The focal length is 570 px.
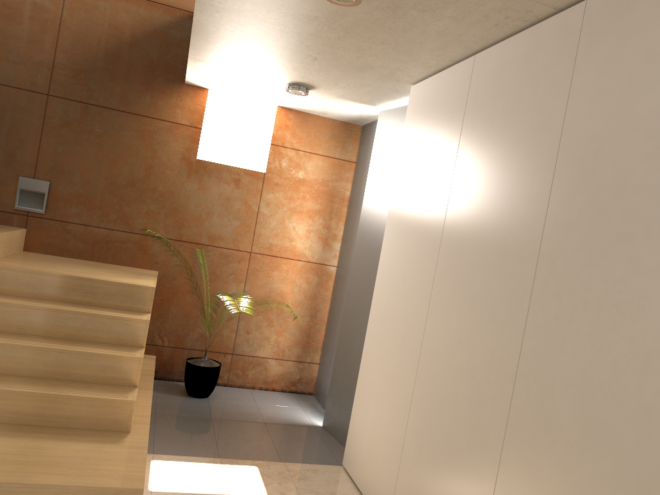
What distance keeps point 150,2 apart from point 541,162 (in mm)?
3768

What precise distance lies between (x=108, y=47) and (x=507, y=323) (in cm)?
394

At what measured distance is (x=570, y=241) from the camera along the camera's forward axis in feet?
6.50

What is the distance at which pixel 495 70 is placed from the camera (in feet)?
8.73

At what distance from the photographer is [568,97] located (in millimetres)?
2117

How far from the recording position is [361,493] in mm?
3352

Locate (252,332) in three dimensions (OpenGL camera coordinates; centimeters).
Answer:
(-69, -76, -510)

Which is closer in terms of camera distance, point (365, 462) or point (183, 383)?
point (365, 462)

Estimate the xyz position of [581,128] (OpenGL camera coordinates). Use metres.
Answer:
(0.89, 0.42, -2.02)

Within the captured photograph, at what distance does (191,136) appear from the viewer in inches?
191

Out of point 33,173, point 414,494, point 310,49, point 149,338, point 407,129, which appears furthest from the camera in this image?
point 149,338

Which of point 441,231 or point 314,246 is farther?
point 314,246

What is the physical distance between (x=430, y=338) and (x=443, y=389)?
0.29m

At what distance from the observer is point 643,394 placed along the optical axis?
62.5 inches

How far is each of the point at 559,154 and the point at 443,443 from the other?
1340 mm

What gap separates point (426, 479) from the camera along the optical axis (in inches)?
104

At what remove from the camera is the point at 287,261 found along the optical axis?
16.9ft

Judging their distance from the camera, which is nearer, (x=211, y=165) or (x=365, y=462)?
(x=365, y=462)

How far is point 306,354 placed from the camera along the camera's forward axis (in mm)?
5252

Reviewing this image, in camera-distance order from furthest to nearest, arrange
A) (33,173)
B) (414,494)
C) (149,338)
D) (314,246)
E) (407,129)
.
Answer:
(314,246)
(149,338)
(33,173)
(407,129)
(414,494)

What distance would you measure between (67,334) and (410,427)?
216 cm

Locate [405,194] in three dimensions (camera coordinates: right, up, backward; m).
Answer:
(0.45, 0.32, -3.45)

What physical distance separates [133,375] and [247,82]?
7.62 ft
